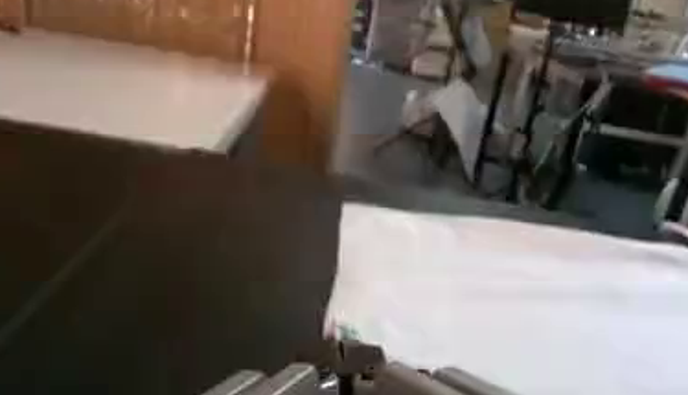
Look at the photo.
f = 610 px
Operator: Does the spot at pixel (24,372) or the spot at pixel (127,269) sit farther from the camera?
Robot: the spot at pixel (127,269)
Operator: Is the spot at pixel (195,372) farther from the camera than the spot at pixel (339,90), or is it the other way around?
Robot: the spot at pixel (339,90)
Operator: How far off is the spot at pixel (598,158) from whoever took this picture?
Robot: 4.14 m
